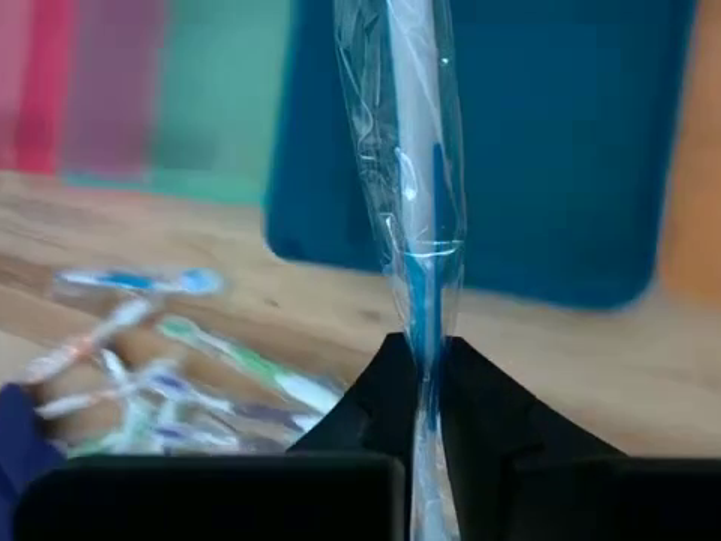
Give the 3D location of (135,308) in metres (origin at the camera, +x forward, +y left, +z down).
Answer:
(0.397, 0.180, 0.031)

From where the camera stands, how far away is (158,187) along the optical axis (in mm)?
391

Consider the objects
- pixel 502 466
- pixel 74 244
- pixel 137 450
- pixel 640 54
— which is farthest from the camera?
pixel 74 244

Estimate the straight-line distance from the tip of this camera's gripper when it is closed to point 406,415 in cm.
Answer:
4.1

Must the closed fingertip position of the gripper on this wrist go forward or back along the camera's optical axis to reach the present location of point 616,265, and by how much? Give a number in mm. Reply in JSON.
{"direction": "forward", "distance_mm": 136}

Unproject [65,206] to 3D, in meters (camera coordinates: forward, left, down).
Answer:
(0.444, 0.263, -0.057)

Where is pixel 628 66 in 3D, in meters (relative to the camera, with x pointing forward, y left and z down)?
(0.245, -0.139, -0.105)

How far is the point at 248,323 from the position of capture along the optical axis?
1.139 ft

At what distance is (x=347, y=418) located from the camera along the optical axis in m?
0.067

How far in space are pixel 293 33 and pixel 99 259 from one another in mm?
271

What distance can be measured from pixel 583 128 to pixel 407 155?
19.8cm

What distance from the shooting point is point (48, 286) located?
17.70 inches

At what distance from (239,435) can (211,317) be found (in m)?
0.086

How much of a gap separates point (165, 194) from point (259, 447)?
0.205m

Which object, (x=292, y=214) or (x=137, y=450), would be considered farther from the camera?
(x=137, y=450)

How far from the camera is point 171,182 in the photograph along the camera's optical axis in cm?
38.5

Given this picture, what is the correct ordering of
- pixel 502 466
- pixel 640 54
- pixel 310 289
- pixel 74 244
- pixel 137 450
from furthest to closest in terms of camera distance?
pixel 74 244 → pixel 137 450 → pixel 310 289 → pixel 640 54 → pixel 502 466

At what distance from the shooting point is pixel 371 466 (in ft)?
0.114

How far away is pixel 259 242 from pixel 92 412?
0.220m

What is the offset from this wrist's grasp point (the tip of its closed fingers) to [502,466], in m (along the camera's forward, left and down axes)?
(-0.048, -0.003, 0.006)

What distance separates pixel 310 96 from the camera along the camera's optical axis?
27.4 cm

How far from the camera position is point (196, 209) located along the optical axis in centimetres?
37.4

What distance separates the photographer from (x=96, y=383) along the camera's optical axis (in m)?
0.416

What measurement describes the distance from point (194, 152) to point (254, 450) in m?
0.223

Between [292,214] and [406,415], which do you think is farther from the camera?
[292,214]

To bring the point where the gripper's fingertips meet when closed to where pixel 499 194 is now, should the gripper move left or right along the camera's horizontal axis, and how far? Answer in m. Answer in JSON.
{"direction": "right", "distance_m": 0.063}

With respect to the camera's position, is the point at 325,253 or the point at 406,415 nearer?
the point at 406,415
